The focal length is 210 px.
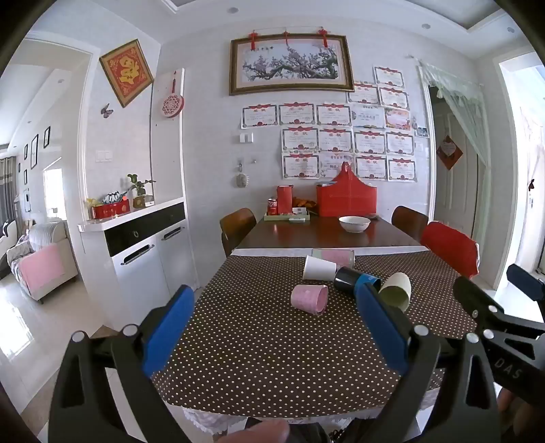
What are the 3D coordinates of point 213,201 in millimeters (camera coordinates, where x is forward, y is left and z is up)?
(1667, 505, 215)

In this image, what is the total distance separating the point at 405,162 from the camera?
1401 millimetres

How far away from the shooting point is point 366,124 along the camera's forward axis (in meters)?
1.37

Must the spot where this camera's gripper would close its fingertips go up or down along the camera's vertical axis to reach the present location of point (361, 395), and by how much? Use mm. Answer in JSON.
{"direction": "down", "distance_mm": 224}

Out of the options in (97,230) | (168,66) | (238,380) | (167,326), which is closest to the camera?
(167,326)

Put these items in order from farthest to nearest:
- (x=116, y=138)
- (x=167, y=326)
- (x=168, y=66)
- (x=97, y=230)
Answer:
(x=168, y=66), (x=116, y=138), (x=97, y=230), (x=167, y=326)

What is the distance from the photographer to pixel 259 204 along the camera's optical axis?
1630mm

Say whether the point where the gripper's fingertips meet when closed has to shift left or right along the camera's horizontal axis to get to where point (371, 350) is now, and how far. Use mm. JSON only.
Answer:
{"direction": "right", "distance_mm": 183}

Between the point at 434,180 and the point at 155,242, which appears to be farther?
the point at 434,180

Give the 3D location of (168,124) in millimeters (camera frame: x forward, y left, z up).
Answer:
(1488, 914, 893)

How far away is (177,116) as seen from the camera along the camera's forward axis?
1.46 meters

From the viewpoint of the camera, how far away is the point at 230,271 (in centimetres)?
66.4

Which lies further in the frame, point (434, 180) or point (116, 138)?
point (434, 180)

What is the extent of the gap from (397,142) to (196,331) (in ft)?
5.79

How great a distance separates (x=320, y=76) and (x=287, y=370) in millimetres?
1766

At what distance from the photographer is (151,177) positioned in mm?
1633

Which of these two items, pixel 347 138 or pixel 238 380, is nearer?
pixel 238 380

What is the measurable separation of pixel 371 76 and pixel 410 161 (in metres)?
0.77

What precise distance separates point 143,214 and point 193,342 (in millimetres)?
1076

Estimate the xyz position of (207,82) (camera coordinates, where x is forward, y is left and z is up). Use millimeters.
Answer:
(1395, 567, 1223)

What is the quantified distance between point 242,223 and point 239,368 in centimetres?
99.9

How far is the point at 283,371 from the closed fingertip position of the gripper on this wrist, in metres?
0.26

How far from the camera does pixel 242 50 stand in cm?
127.3

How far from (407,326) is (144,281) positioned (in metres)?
1.42

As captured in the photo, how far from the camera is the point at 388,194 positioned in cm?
148.8

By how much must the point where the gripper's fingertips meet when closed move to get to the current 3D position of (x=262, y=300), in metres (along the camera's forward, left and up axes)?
(0.377, 0.030, -0.148)

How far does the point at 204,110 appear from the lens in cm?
146.8
